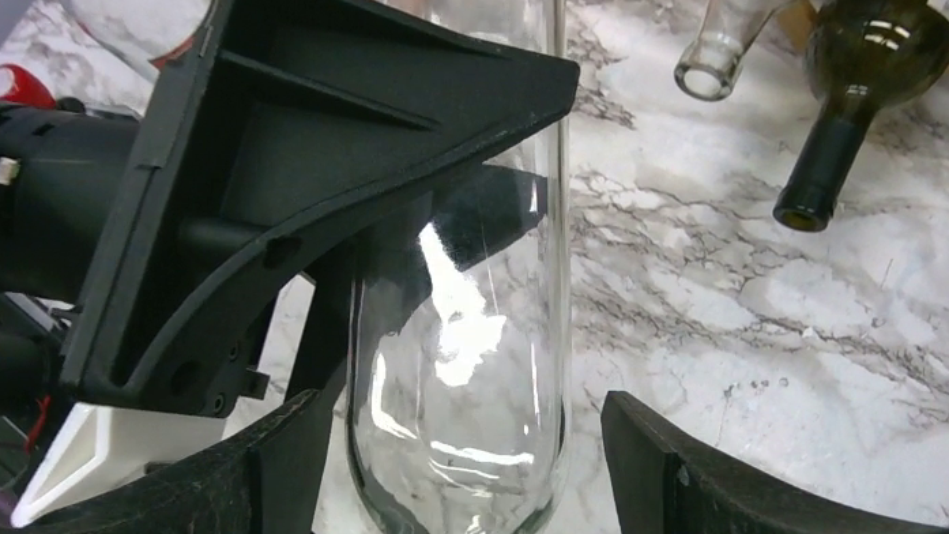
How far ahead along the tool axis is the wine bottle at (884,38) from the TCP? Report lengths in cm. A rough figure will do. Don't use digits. Twenty-four centimetres
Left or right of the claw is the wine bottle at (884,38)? Right
